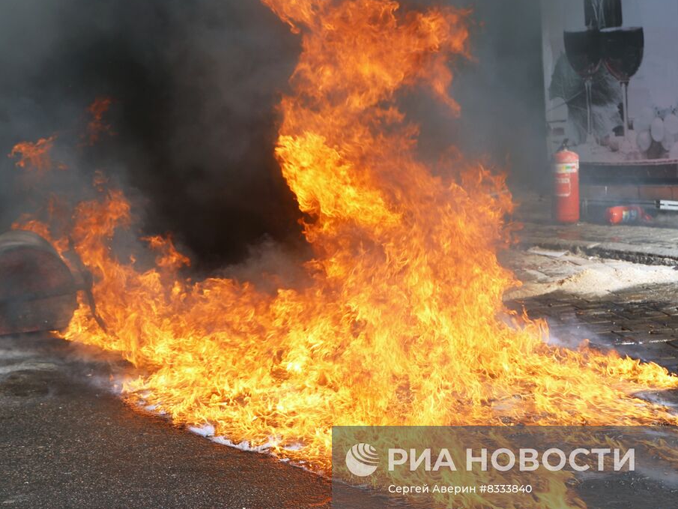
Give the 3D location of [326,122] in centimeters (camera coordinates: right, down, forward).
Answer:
(-8, -84, 576)

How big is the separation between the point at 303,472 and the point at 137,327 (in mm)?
2578

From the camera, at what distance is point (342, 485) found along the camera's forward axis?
395 centimetres

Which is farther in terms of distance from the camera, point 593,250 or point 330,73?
point 593,250

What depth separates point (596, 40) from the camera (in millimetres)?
11473

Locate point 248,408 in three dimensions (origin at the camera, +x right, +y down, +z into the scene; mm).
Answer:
(-483, 819, 4809)

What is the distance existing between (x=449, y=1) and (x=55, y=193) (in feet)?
13.1

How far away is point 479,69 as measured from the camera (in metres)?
12.5

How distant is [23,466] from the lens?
4232 millimetres

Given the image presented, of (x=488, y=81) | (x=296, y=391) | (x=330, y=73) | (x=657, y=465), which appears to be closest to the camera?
(x=657, y=465)

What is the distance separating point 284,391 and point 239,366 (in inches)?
17.5

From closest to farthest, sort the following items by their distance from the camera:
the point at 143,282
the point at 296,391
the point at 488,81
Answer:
the point at 296,391, the point at 143,282, the point at 488,81

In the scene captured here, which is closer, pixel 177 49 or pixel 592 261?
pixel 177 49

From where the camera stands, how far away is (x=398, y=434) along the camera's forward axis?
14.2 ft

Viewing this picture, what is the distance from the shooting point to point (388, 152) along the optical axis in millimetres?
5671

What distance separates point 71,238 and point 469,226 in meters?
3.54

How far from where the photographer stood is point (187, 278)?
22.6ft

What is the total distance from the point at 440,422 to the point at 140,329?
2637mm

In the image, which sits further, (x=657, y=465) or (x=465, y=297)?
(x=465, y=297)

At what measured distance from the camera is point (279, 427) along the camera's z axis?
459 cm

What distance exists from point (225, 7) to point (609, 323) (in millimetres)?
3709

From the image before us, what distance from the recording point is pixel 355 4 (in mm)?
5961

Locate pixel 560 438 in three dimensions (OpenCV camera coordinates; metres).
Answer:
(1.05, 0.88, 4.31)
